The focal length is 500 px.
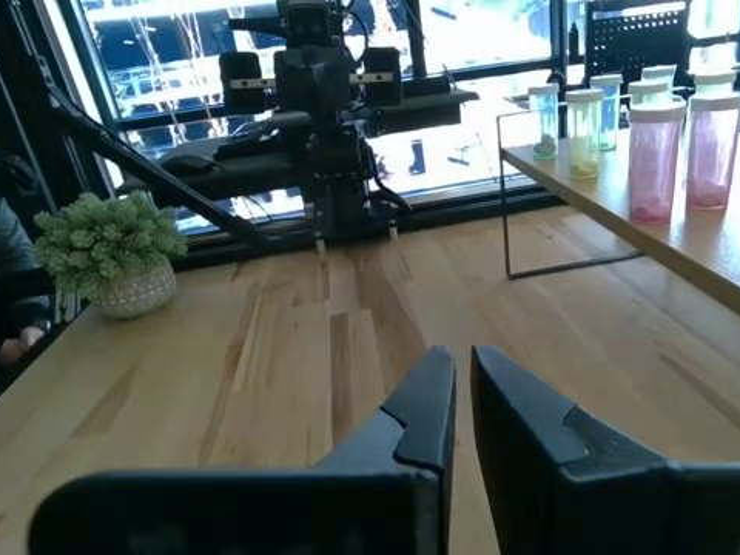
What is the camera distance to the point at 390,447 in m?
0.06

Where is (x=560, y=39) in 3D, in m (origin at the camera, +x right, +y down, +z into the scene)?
(1.310, -1.639, 3.306)

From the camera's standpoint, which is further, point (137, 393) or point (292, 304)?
point (292, 304)

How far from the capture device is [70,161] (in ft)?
2.21

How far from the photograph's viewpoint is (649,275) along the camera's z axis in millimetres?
509

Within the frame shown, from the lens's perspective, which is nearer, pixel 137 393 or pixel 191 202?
pixel 137 393

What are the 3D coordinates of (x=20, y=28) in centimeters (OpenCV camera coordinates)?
(-40.3, -28.9, 62.0)

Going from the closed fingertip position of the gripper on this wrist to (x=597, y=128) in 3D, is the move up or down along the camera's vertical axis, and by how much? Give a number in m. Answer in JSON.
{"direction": "up", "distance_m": 0.127}

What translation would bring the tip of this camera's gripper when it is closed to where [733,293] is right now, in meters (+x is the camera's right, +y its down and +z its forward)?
(0.128, -0.012, 0.084)

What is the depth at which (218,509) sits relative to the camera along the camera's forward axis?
3.6 centimetres

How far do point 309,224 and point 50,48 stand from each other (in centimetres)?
39.3

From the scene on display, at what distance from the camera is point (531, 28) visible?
3.29 m

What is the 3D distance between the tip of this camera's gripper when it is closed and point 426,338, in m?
0.37

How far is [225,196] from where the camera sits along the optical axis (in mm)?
1080

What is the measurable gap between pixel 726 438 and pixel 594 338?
0.14 meters

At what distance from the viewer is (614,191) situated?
32.2cm

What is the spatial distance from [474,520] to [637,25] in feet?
8.40

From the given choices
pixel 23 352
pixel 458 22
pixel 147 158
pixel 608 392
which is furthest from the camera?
pixel 458 22

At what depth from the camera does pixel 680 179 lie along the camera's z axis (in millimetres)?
288

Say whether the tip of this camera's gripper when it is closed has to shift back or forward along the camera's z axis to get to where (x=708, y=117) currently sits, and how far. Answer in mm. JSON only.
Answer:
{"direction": "forward", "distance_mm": 140}

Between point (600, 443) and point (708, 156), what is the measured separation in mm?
266

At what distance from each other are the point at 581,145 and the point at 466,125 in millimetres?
847

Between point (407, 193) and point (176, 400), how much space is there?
53.4 centimetres

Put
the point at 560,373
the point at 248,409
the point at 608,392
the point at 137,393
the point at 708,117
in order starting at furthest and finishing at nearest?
the point at 137,393 → the point at 248,409 → the point at 560,373 → the point at 608,392 → the point at 708,117

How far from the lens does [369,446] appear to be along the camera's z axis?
63mm

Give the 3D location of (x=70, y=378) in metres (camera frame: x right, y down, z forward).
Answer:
(-0.290, 0.098, 0.514)
